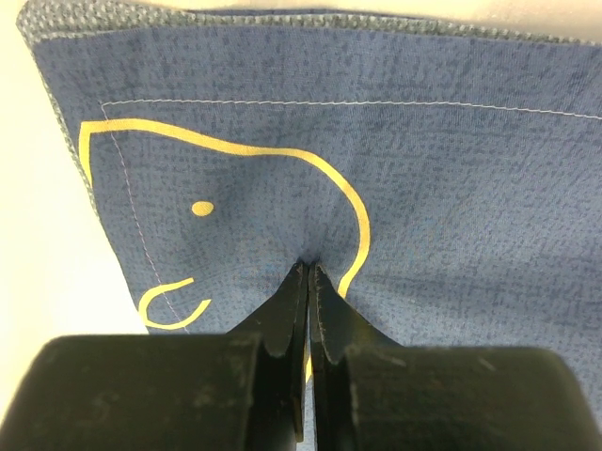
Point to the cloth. x=422, y=170
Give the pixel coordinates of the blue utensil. Not visible
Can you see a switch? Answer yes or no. No
